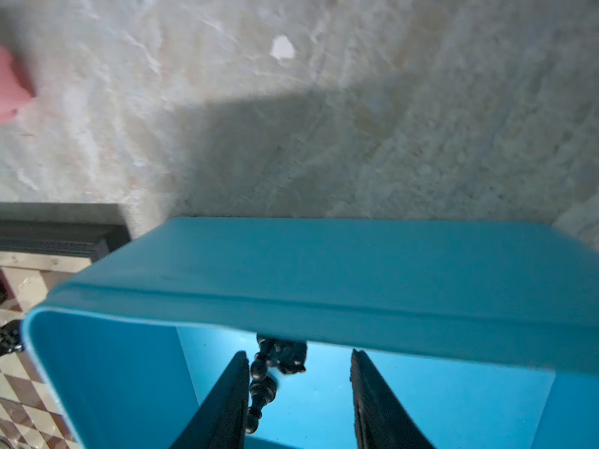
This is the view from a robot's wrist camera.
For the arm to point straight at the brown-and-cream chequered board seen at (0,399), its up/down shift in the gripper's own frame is 13.4 cm down.
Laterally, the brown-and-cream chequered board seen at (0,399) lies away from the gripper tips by 25.0 cm left.
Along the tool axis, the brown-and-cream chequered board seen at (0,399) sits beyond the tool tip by 6.8 cm.
